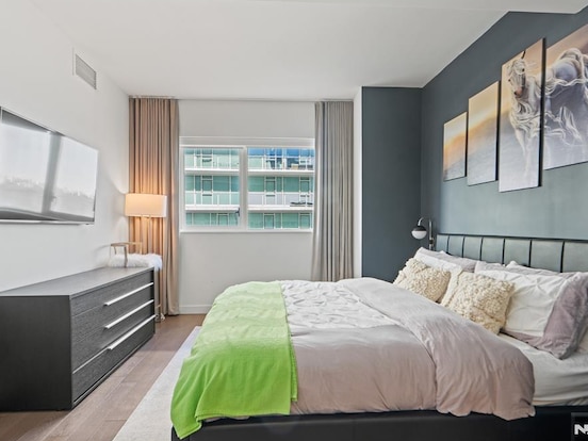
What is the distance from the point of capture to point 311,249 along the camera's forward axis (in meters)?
4.93

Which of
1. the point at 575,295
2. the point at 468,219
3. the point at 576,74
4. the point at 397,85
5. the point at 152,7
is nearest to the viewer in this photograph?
the point at 575,295

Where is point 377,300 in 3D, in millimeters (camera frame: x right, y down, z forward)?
(574, 550, 2481)

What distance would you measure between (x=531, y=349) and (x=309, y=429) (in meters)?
1.17

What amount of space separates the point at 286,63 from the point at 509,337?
3059 mm

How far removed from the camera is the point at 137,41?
10.6ft

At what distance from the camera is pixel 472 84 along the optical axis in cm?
325

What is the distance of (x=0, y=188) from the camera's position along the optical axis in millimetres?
2324

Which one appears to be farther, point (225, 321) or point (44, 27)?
point (44, 27)

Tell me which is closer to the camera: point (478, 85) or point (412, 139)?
point (478, 85)

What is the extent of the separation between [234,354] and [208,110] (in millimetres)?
3873

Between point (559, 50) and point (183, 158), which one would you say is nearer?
point (559, 50)

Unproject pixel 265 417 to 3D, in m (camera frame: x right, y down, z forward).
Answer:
(-0.12, 0.87, 1.62)

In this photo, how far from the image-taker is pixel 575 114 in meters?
2.08

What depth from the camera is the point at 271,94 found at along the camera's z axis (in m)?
4.57

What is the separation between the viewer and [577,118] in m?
2.06

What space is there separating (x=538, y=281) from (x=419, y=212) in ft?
8.04

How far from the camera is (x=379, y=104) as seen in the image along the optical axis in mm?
4331

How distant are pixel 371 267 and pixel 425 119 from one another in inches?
73.7

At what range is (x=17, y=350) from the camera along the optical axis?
92.1 inches

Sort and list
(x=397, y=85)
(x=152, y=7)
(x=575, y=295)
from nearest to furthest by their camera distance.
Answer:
(x=575, y=295)
(x=152, y=7)
(x=397, y=85)

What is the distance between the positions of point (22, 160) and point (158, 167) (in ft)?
7.40

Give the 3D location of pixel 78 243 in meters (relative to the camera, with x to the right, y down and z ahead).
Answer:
(-2.00, 0.21, 3.40)
